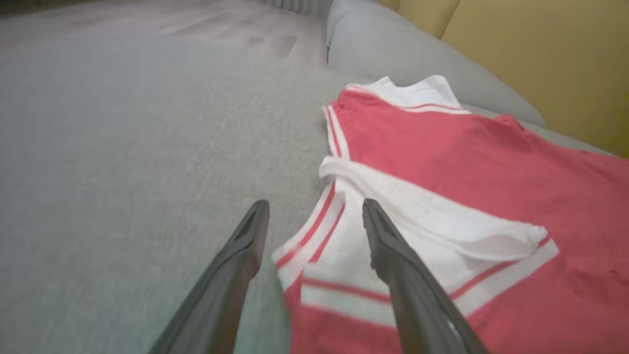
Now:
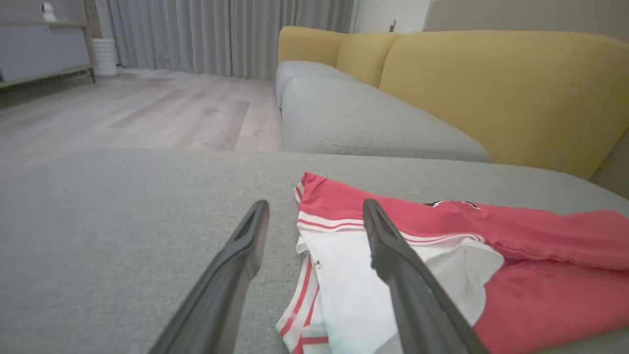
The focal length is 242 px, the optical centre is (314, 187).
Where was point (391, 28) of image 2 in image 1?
out of view
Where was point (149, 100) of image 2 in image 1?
[197, 18]
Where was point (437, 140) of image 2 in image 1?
[493, 98]
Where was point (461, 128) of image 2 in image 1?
[522, 95]
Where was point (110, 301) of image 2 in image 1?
[169, 130]
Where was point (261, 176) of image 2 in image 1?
[309, 77]
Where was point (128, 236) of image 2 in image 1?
[186, 92]
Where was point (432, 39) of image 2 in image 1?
out of view
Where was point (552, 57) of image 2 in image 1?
out of view
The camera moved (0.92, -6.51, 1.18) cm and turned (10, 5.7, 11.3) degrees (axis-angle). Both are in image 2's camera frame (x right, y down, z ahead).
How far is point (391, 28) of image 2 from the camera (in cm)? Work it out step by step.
Same point in image 1: out of view, so can't triangulate
Depth by eye ≈ 205.0 cm
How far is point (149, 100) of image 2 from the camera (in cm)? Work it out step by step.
Same point in image 1: (197, 18)
Lens distortion: small
With the camera's turn undone = (197, 18) rotated by (-10, -5.7, -11.3) degrees = (152, 93)
Disparity in y = 93 - 100 = -7 px, too small to triangulate
Depth by eye ≈ 185.3 cm
